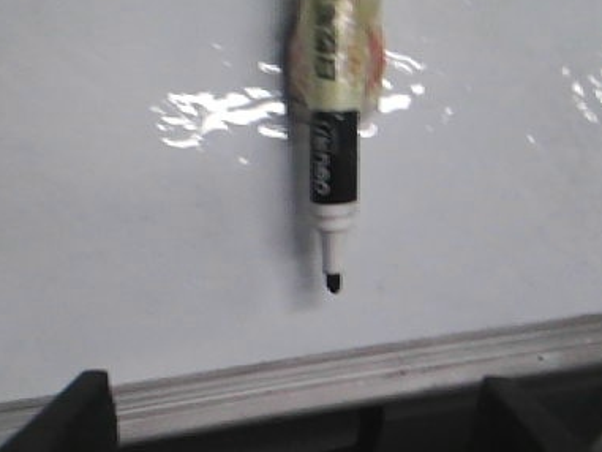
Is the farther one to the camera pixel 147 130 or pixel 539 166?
pixel 539 166

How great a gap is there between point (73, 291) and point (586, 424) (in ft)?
1.09

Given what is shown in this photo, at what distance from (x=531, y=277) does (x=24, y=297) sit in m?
0.17

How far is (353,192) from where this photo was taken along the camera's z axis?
0.740 feet

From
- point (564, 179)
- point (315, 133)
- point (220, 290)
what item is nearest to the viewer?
point (315, 133)

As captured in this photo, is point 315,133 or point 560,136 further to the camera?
point 560,136

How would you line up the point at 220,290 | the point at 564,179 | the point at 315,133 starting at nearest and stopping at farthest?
the point at 315,133 < the point at 220,290 < the point at 564,179

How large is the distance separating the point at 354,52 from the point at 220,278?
8.2 centimetres

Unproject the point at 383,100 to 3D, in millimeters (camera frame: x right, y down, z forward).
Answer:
(26, -40, 247)

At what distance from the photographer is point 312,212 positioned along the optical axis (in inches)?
9.08

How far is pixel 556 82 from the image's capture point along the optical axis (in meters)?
0.26

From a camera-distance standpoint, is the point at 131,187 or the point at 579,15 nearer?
the point at 131,187

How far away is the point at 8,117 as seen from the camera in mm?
221

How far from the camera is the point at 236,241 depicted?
245 millimetres

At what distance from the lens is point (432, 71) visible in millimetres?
249

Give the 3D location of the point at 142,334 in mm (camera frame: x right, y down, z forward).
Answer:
(-49, 34, 244)

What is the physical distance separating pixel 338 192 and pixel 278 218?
30 millimetres

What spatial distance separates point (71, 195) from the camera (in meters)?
0.23

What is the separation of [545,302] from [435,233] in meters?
0.05

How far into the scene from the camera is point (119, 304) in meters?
0.24

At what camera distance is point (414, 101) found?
0.819 feet

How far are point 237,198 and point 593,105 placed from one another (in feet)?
0.41

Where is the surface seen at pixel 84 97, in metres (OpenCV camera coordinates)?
(-0.062, -0.037, 0.224)
